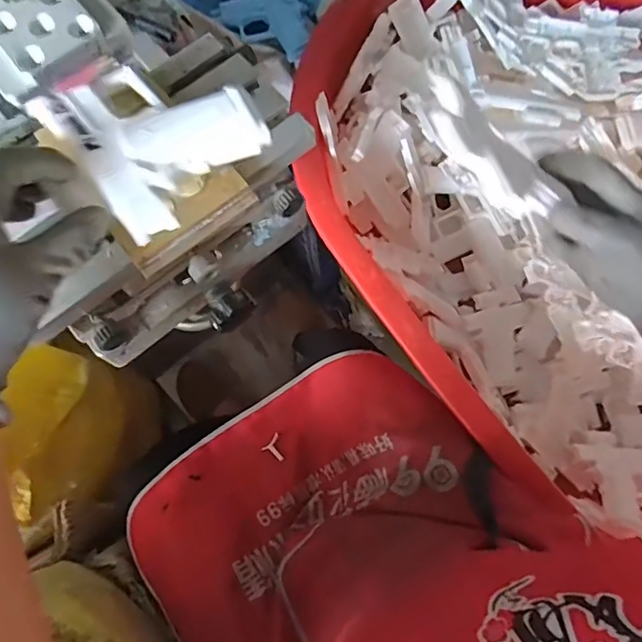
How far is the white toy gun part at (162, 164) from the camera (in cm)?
32.3
